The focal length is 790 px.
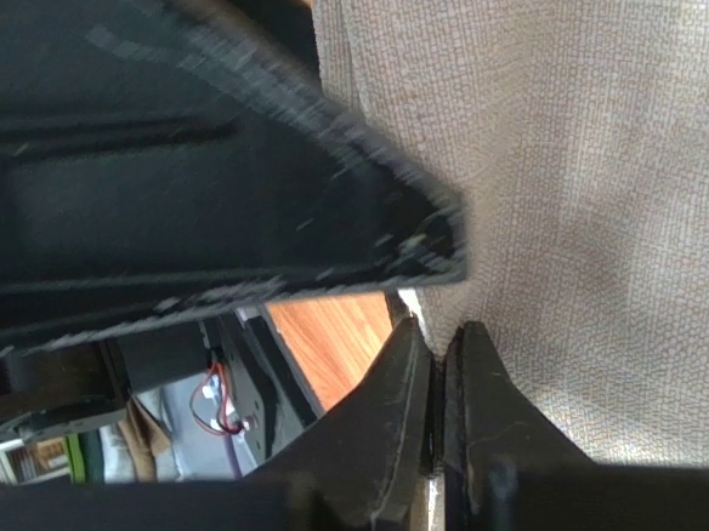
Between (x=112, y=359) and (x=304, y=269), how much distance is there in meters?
0.421

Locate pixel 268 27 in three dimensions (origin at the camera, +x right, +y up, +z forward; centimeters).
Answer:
(-1.5, 4.4, 14.5)

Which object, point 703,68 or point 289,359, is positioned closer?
point 703,68

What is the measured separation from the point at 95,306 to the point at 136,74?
30 millimetres

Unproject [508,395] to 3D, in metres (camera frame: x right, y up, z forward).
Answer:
(0.020, -0.017, 0.101)

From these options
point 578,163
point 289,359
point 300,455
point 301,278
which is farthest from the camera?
point 289,359

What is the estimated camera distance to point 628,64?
4.82 inches

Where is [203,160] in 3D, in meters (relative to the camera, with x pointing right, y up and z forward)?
(-0.019, 0.014, 0.103)

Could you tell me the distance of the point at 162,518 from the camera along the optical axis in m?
0.035

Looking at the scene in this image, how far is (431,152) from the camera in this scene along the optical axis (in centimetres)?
12.6

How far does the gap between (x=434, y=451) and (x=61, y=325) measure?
0.165 feet

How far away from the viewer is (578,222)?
13.2 centimetres

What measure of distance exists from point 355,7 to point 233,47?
3.2 centimetres

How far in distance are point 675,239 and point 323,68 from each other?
0.064 meters

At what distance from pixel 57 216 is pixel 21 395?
14.84 inches

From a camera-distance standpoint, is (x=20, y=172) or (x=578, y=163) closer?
(x=20, y=172)

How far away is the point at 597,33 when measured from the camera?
0.124 m

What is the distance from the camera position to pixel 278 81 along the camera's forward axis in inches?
3.88

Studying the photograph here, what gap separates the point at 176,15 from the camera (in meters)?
0.096

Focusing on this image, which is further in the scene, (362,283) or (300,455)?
(362,283)

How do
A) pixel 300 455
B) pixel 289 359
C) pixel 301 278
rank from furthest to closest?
pixel 289 359
pixel 301 278
pixel 300 455

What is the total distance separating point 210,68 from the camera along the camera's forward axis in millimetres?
98

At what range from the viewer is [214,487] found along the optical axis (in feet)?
0.117
